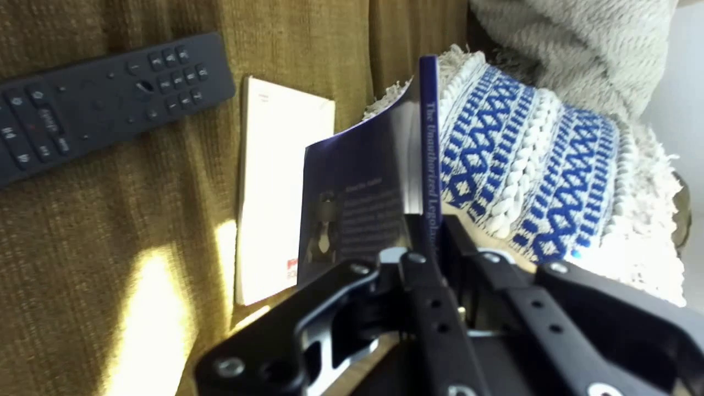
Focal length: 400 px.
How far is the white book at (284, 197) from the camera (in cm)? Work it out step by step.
Real span ≈ 19.0 cm
Edges: (280, 291), (289, 88)
Span in pixels = √((289 - 280)² + (291 - 88)²) = 203 px
Distance from the camera = focal length · real span / span in pixels = 400 · 19.0 / 203 = 37.4 cm
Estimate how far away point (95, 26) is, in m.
0.228
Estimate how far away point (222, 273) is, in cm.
32.5
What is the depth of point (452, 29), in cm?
81.2
